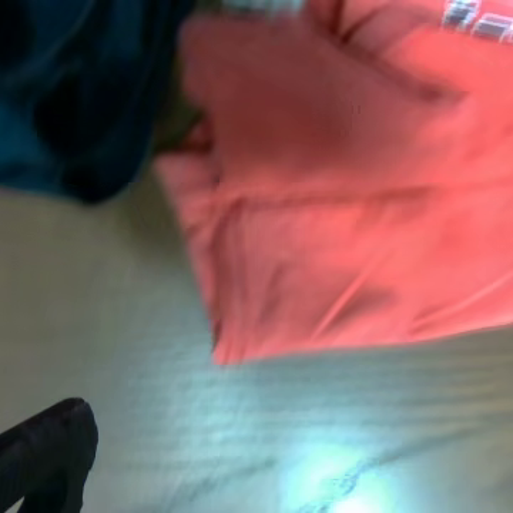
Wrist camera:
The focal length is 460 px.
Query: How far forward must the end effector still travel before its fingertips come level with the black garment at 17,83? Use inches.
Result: 2.7 in
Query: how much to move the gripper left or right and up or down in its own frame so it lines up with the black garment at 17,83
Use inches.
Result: 3.3 in left, 2.3 in up
